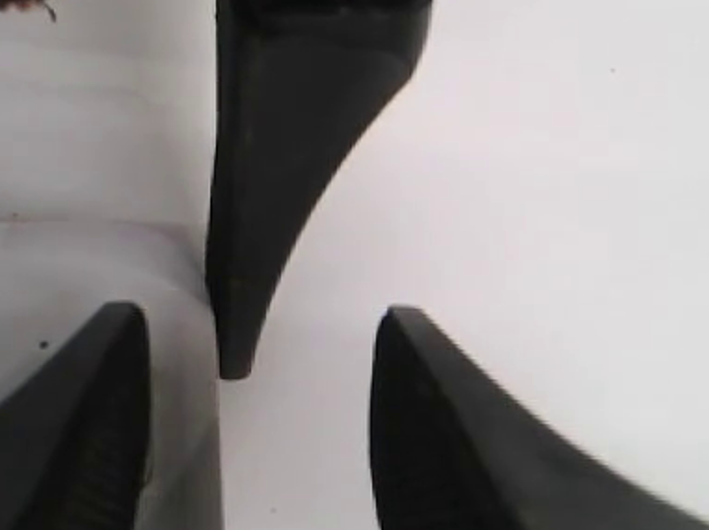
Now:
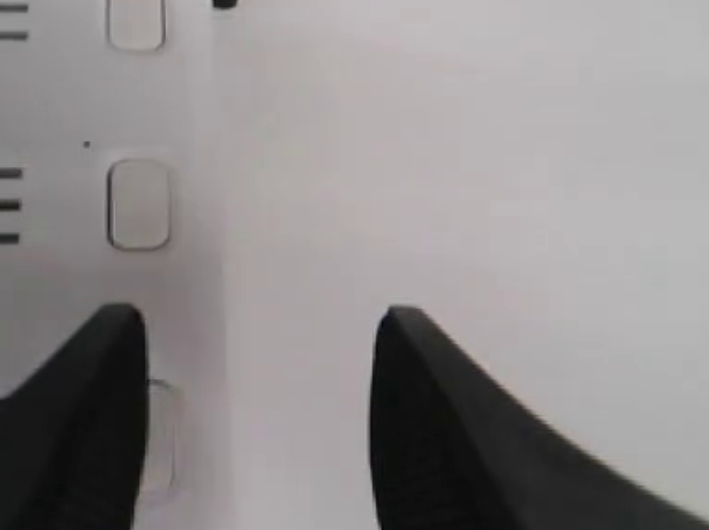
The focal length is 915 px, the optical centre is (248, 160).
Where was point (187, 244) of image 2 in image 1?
out of view
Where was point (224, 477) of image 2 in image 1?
out of view
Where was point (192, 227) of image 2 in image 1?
out of view
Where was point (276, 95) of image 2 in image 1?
[303, 489]
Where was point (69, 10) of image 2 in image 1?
hidden
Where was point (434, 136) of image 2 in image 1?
out of view
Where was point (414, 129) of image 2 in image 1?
out of view
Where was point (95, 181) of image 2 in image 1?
out of view
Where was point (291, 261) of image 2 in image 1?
out of view
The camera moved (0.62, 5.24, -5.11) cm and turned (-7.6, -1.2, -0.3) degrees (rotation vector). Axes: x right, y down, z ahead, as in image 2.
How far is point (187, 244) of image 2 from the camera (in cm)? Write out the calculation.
In image 1: out of view, so can't triangulate
Depth ≈ 17.5 cm
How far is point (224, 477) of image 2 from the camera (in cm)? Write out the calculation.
In image 1: out of view, so can't triangulate
Depth ≈ 16.3 cm
